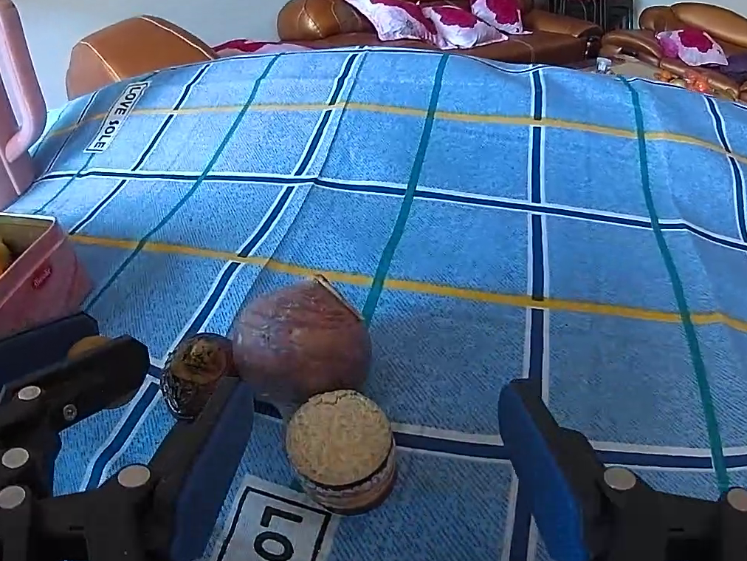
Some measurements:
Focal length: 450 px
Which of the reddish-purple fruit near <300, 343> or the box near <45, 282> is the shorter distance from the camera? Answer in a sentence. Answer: Pretty sure it's the reddish-purple fruit.
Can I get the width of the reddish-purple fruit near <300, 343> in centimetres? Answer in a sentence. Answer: I'd say 4.7 centimetres.
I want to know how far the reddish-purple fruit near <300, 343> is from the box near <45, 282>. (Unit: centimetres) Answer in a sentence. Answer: The distance is about 16.4 centimetres.
